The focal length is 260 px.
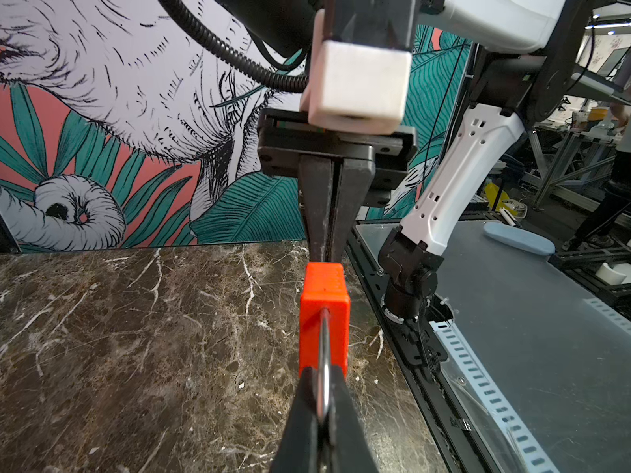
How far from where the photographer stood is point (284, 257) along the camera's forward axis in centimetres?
59.3

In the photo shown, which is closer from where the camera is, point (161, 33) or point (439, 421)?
point (439, 421)

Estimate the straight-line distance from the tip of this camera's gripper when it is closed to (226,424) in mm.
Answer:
300

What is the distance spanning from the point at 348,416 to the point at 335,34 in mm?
103

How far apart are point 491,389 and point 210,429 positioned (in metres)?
0.380

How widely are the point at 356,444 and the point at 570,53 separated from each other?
428mm

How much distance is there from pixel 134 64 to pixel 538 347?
2.757 feet

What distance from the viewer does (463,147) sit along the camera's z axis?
0.356 meters

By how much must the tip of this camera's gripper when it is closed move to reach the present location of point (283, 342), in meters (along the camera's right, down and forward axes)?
(-0.051, 0.105, 0.325)

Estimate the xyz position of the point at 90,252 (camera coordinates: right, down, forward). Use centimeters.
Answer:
(-45.6, 3.0, 55.2)

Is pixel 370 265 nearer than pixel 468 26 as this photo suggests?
No

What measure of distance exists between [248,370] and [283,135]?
0.331m

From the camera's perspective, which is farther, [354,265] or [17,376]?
[354,265]

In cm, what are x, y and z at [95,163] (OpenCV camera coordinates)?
(-44.5, -13.8, 54.2)

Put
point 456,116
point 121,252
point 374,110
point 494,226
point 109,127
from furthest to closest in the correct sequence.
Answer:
1. point 494,226
2. point 456,116
3. point 121,252
4. point 109,127
5. point 374,110

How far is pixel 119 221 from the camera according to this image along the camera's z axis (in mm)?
612

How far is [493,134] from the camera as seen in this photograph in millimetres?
332

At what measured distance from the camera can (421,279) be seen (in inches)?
15.58

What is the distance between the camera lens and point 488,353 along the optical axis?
1.408ft

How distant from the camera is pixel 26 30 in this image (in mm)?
425

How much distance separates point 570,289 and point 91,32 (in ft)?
3.403

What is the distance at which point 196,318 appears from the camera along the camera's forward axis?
445 mm

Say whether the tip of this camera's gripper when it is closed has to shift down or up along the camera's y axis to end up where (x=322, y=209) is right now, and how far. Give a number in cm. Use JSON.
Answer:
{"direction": "up", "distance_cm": 6.3}

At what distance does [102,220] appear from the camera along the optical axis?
603mm

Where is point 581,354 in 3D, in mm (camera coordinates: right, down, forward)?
(443, 184, 438)

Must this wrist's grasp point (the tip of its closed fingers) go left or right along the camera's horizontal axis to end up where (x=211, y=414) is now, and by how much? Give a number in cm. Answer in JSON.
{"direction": "left", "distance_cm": 12.8}

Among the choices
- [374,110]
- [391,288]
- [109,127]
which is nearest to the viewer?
[374,110]
